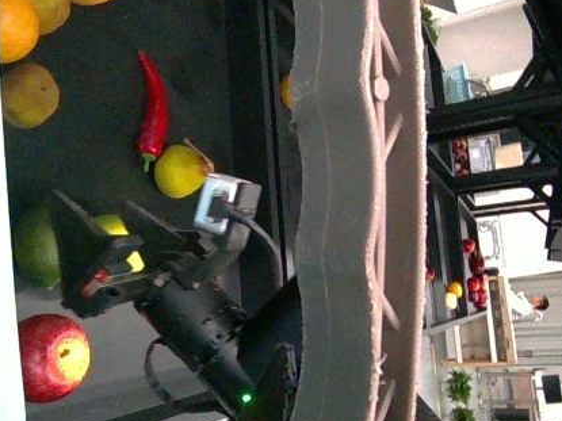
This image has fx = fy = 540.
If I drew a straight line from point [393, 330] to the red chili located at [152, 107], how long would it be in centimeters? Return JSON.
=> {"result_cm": 71.3}
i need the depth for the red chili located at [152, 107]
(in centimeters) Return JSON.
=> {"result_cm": 73.8}
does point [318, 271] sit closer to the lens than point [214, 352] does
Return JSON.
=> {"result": true}
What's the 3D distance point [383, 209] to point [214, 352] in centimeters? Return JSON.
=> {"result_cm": 32.5}
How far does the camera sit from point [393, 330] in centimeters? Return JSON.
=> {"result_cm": 6.7}
